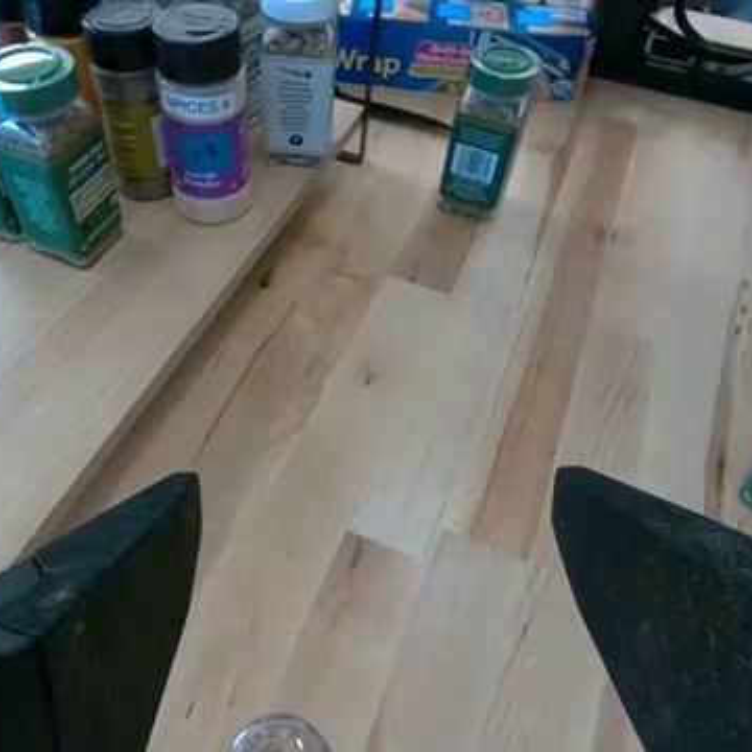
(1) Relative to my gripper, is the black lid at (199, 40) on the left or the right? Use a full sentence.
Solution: To reach the black lid at (199, 40), the hand has to go left.
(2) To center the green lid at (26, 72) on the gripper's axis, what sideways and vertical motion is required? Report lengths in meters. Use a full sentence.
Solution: It's 0.142 m to the left and 0.084 m up in the gripper's frame.
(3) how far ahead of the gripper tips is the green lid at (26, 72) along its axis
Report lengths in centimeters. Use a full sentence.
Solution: Along where the gripper points, the separation between its tips and the green lid at (26, 72) is 24.5 cm.
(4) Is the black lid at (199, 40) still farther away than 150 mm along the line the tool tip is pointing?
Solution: Yes
